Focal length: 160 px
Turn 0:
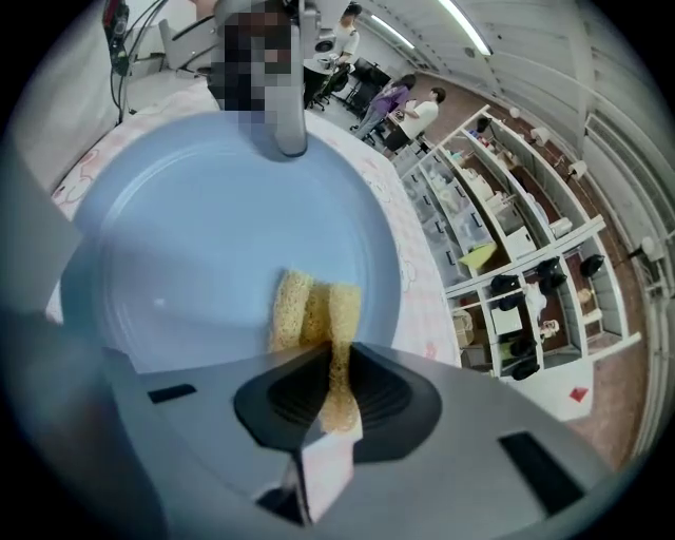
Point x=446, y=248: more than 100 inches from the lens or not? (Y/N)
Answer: N
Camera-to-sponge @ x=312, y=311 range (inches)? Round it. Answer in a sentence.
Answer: In this image, the depth of the sponge @ x=312, y=311 is roughly 5 inches.
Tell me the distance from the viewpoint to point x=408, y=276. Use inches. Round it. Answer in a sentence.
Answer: The distance from the camera to point x=408, y=276 comes out to 10 inches.
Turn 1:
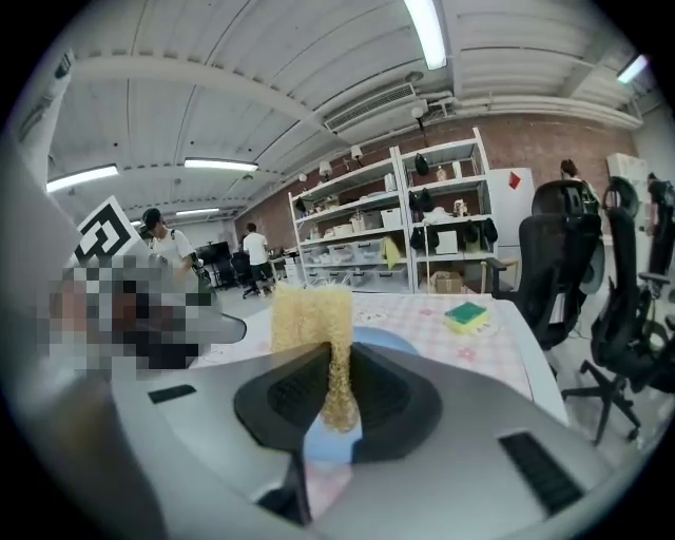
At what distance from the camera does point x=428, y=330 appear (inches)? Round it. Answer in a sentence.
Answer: Looking through the camera, point x=428, y=330 is about 12 inches away.
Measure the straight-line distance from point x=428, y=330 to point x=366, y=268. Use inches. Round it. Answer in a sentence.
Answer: The distance separating point x=428, y=330 and point x=366, y=268 is roughly 77 inches.
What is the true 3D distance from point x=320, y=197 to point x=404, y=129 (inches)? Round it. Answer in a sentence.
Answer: Point x=404, y=129 lies at a distance from point x=320, y=197 of about 72 inches.
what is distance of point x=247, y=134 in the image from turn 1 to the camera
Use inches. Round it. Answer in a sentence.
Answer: From the look of it, point x=247, y=134 in the image from turn 1 is 69 inches from the camera.
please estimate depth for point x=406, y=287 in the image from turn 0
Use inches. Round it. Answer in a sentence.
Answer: Point x=406, y=287 in the image from turn 0 is at a depth of 9 inches.
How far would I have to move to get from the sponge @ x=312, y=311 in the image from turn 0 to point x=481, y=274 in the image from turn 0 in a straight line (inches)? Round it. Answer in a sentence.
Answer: The distance separating the sponge @ x=312, y=311 in the image from turn 0 and point x=481, y=274 in the image from turn 0 is roughly 76 inches.
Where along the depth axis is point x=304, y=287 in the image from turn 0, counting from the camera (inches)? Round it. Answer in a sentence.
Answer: From the look of it, point x=304, y=287 in the image from turn 0 is 5 inches from the camera.
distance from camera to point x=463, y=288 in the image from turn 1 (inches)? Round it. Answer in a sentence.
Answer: The camera is separated from point x=463, y=288 in the image from turn 1 by 60 inches.
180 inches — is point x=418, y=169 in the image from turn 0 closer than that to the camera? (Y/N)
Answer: Y
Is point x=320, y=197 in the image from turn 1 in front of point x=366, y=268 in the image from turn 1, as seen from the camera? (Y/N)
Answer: N
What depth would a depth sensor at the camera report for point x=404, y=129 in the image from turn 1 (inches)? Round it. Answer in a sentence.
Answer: Point x=404, y=129 in the image from turn 1 lies at roughly 71 inches from the camera.
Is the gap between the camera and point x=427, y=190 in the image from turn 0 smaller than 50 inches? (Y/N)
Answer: N
